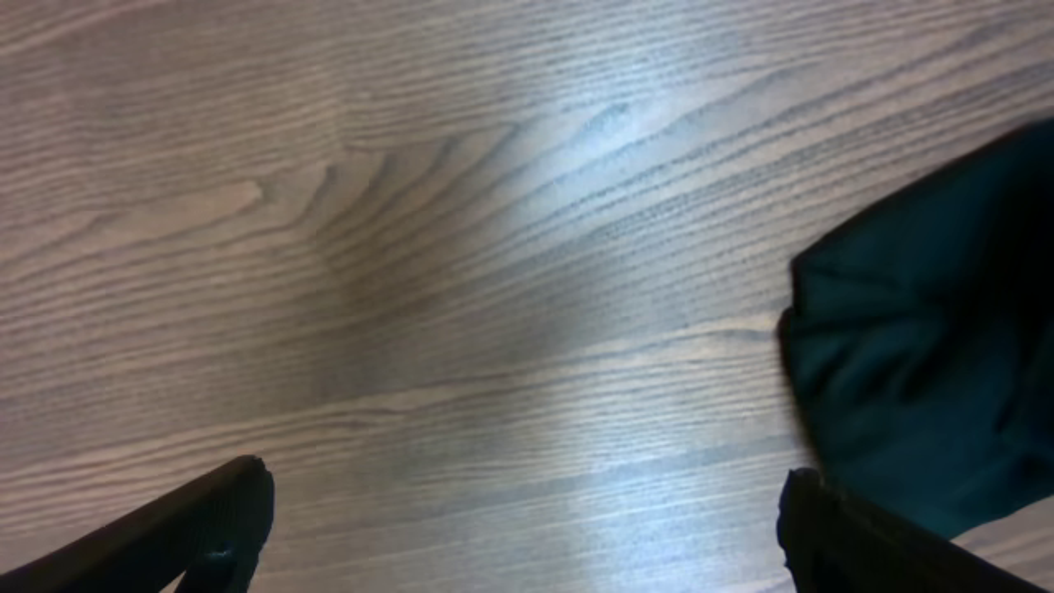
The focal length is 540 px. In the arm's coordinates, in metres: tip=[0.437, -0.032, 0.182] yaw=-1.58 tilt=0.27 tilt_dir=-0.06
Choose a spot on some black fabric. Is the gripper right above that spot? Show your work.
Black fabric: at (916, 323)
Spot straight below the gripper: (522, 296)
Offset right in the image: about 0.210 m
Offset up in the image: about -0.013 m
Image right, in the arm's axes = (cos(yaw), sin(yaw)) = (cos(-1.58), sin(-1.58)) = (-0.009, -1.000)
Image up, in the arm's axes = (-sin(yaw), cos(yaw)) = (1.000, -0.009)
Move = offset right * image right + offset up * image up = 0.210 * (-0.009, -1.000) + (-0.013) * (1.000, -0.009) = (-0.015, -0.210) m
Target = tip + move = (0.437, -0.032) + (-0.015, -0.210) = (0.422, -0.242) m
Distance to move = sqrt((-0.015)^2 + (-0.210)^2) = 0.211 m
Lined up (within 0.02 m)? 0.211 >= 0.02, so no
